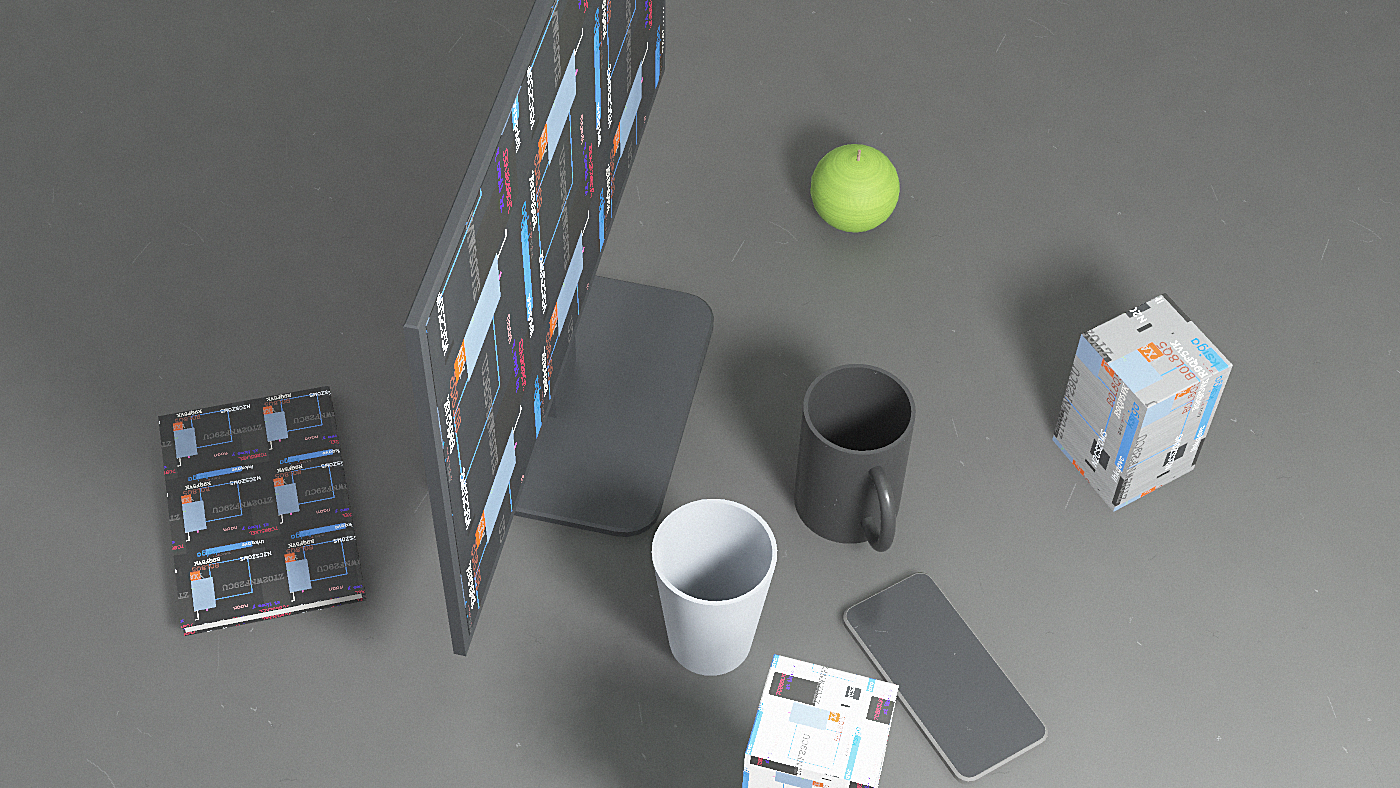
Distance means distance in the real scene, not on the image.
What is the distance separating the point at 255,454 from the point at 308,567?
10.5cm

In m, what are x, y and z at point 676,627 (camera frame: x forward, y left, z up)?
(1.317, 0.015, -0.150)

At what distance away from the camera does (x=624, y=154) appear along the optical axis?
1.481 meters

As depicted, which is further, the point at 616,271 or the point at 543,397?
the point at 616,271

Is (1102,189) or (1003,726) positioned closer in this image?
(1003,726)

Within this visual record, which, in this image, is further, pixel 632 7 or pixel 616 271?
pixel 616 271

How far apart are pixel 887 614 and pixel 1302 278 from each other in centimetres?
45.7

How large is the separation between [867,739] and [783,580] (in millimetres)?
286

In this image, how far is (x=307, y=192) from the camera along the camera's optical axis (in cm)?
161.0

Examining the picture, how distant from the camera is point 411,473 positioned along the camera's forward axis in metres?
1.453

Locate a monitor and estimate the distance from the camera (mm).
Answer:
[532,304], 1266 mm

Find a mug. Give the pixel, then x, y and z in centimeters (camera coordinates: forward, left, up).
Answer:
[853,479], at (136.2, -10.2, -5.7)

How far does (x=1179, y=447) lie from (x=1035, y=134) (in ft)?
1.149

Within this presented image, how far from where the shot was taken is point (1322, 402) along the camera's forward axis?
4.944 ft

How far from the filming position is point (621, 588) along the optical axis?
1.400 m

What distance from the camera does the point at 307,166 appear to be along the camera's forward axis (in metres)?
1.626

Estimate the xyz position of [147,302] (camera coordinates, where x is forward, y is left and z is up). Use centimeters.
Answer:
(154.1, 41.6, 6.9)

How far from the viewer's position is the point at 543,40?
1.156m

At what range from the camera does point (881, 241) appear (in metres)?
1.592
